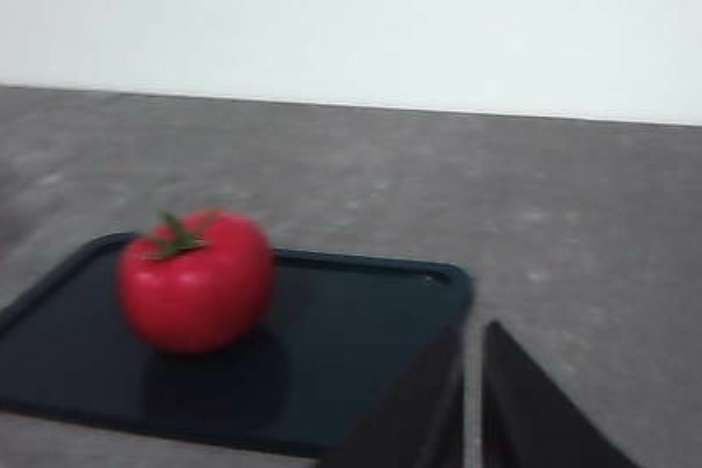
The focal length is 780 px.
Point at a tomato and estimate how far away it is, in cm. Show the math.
Location: (197, 277)
Edges: (195, 213), (195, 352)
Apparent span = 352 - 213 = 139 px
Real span: about 7.5 cm
Distance from the camera = focal length * real span / apparent span = 780 * 7.5 / 139 = 42.1 cm
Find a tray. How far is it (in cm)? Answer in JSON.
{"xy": [347, 324], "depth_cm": 45.5}
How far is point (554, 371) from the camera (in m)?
0.42
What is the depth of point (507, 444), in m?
0.09
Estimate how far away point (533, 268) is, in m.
0.51
